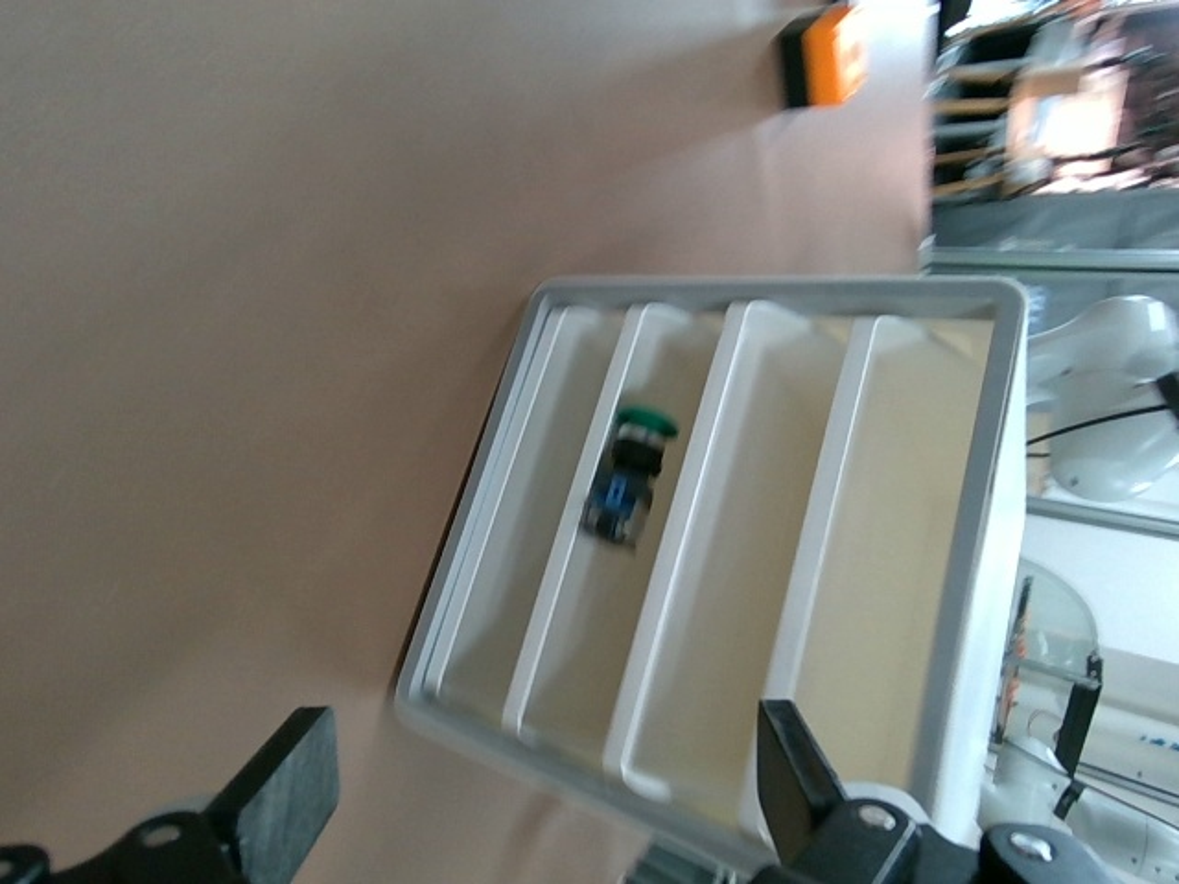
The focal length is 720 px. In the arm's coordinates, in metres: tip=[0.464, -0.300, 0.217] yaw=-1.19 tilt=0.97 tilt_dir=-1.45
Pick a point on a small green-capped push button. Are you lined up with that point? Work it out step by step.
Small green-capped push button: pixel (632, 476)
Where the gripper would land, going straight down: (125, 520)
Offset right in the image ≈ 0.216 m
Offset up in the image ≈ -0.026 m, after correcting for the viewing angle (in raw pixels, the point is above the landing spot)
Image right, in the arm's axes = (cos(yaw), sin(yaw)) = (cos(-1.19), sin(-1.19)) = (0.372, -0.928)
Image up, in the arm's axes = (-sin(yaw), cos(yaw)) = (0.928, 0.372)
Move = offset right × image right + offset up × image up = 0.216 × (0.372, -0.928) + (-0.026) × (0.928, 0.372) = (0.056, -0.210) m
New position = tip + move = (0.464, -0.300) + (0.056, -0.210) = (0.520, -0.510) m
Distance to move = √(0.056² + (-0.210)²) = 0.217 m
Lined up (within 0.02 m)? 0.217 ≥ 0.02, so no
